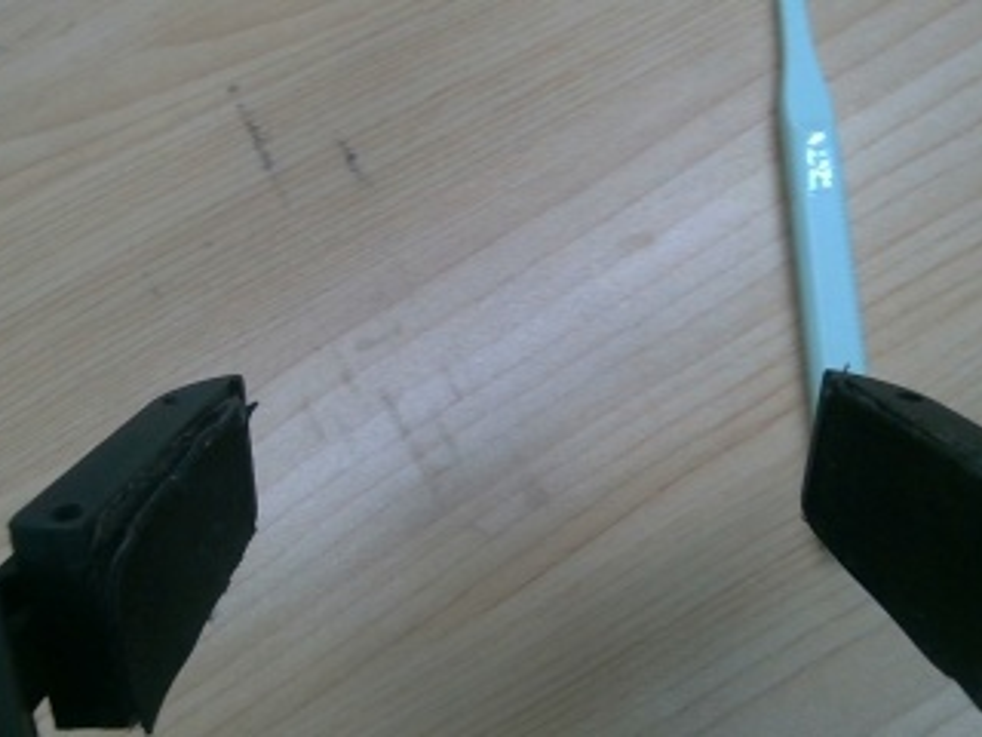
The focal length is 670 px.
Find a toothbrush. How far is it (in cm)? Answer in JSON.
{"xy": [811, 142], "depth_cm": 16.4}
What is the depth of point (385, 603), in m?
0.159
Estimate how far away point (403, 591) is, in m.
0.159
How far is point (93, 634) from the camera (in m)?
0.062
